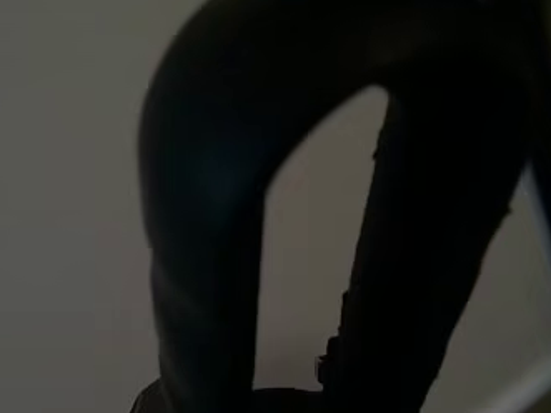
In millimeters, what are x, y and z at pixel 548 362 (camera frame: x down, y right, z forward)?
(142, 246, 623)

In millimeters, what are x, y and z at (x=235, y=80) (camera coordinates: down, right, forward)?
(-9, -3, 48)

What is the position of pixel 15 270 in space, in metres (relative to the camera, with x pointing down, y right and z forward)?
(0.031, -0.125, 0.309)

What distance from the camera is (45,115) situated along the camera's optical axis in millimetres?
280

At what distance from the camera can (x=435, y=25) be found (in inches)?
1.91

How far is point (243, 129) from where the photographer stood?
0.048 m

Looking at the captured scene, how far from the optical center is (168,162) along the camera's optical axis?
51 millimetres

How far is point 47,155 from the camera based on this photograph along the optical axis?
288 mm

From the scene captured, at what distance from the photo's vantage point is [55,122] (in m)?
0.283

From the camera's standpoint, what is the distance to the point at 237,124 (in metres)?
0.048

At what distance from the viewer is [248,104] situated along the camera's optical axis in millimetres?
48

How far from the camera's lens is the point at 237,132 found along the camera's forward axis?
0.158 feet
